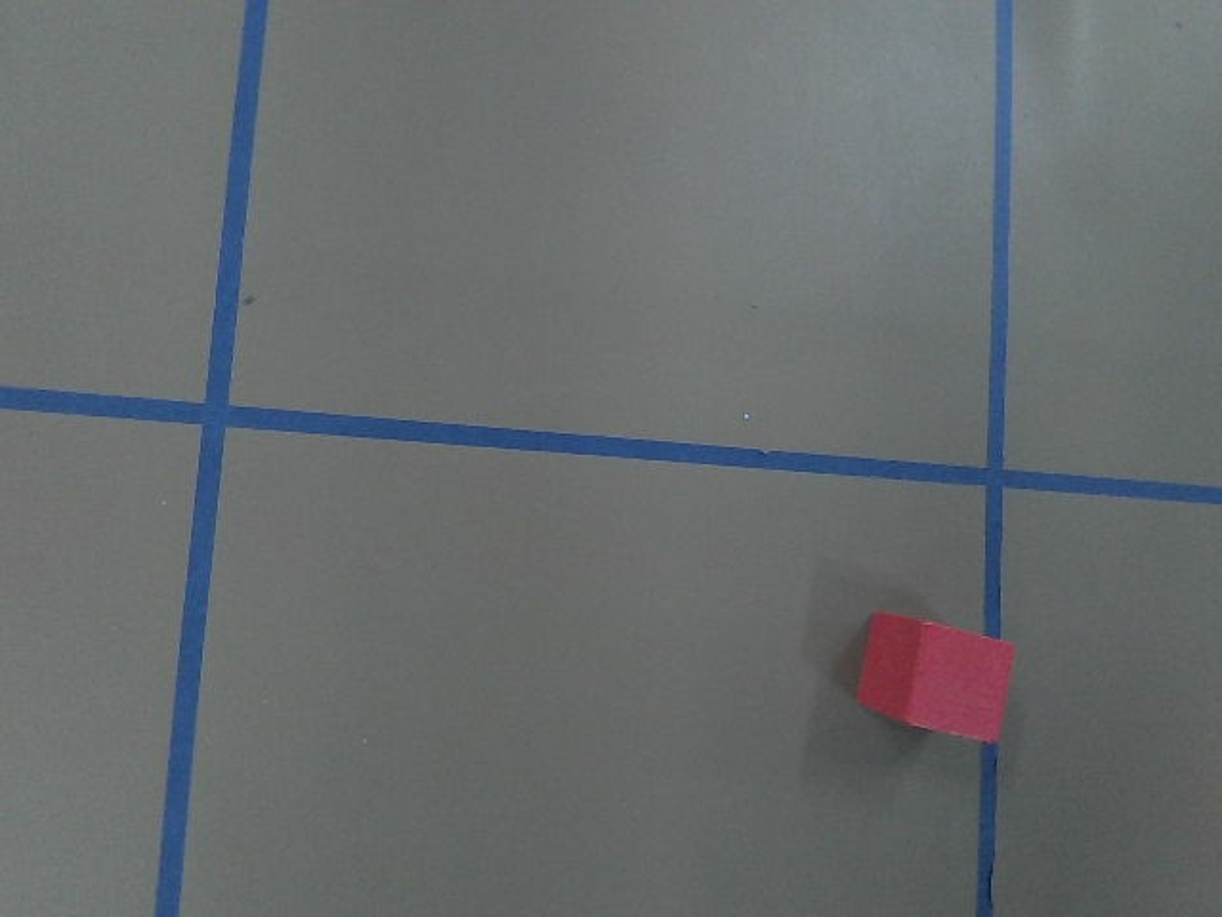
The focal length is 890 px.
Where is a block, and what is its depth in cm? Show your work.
Location: (930, 677)
Opposite edges: (925, 726), (946, 627)
Size in the image = √((946 - 925)² + (726 - 627)²) = 101 px
True size ≈ 4.7 cm
Depth = focal length × true size / size in the image = 890 × 4.7 / 101 = 41.4 cm
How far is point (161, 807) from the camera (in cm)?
39.4
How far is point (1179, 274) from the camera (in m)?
0.519
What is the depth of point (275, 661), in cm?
40.8
